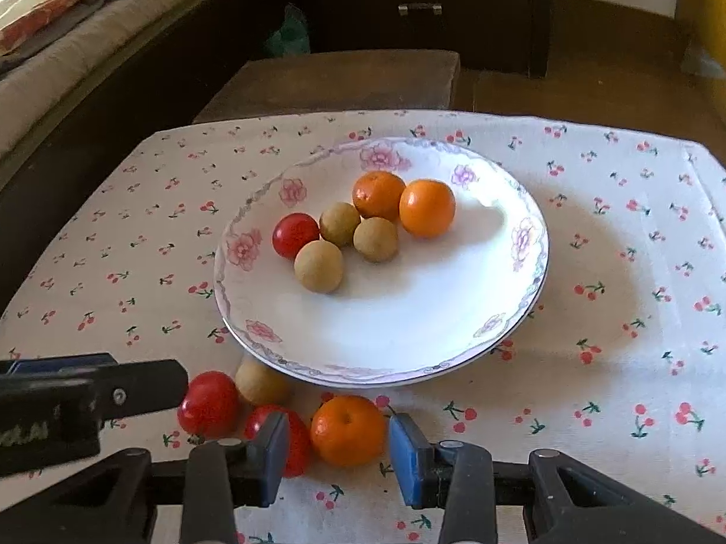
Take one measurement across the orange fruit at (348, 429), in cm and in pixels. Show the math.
True size ≈ 3.1 cm
Edges: (348, 395), (348, 467)
Size in pixels = 467 - 395 = 72 px
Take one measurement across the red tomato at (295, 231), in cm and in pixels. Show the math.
True size ≈ 2.8 cm
Edges: (274, 249), (313, 218)
Size in pixels = √((313 - 274)² + (249 - 218)²) = 50 px
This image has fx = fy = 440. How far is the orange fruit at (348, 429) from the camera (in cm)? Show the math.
Depth = focal length × true size / size in pixels = 440 × 3.1 / 72 = 18.9 cm
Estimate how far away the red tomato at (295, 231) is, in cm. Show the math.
Depth = focal length × true size / size in pixels = 440 × 2.8 / 50 = 24.6 cm
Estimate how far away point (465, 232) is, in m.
0.250
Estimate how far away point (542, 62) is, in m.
0.737
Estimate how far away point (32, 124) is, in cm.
34.0
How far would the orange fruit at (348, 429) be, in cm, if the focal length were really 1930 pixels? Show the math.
Depth = focal length × true size / size in pixels = 1930 × 3.1 / 72 = 83.1 cm
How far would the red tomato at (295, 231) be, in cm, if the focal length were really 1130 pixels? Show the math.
Depth = focal length × true size / size in pixels = 1130 × 2.8 / 50 = 63.3 cm
